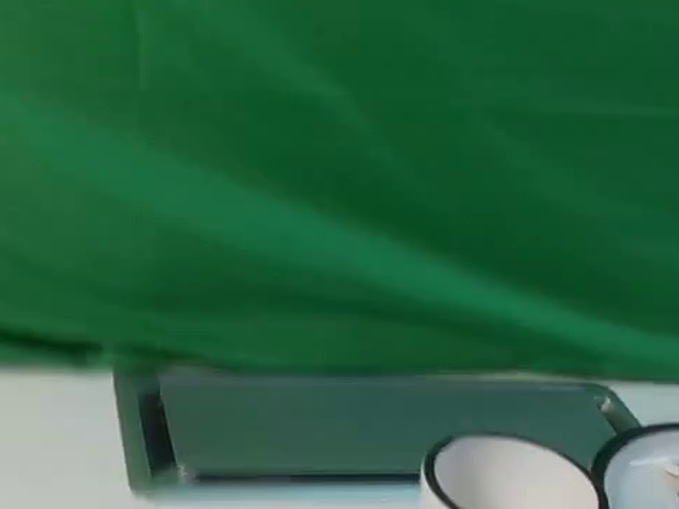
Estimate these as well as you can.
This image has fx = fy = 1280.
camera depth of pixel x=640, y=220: 0.75 m
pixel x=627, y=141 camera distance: 0.73 m
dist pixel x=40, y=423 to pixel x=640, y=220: 0.36 m
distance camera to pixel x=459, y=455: 0.53 m
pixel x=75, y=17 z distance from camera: 0.64 m
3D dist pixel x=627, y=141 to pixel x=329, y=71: 0.18 m
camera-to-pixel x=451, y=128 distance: 0.70 m
